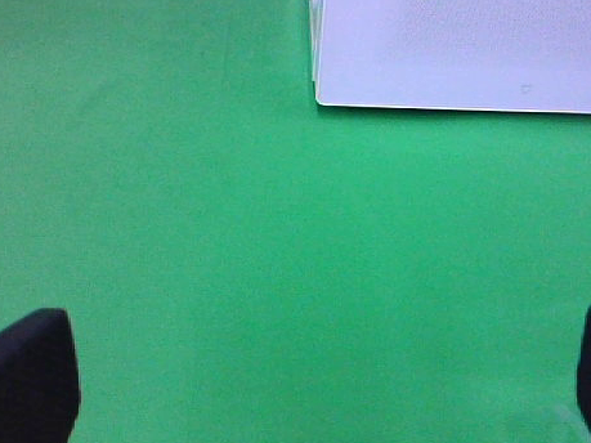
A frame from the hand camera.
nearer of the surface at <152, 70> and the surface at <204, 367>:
the surface at <204, 367>
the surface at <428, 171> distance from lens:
50.3 cm
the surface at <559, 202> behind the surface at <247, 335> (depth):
6.9 cm
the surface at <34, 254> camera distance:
45.7 cm
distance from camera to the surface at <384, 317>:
42.0 cm
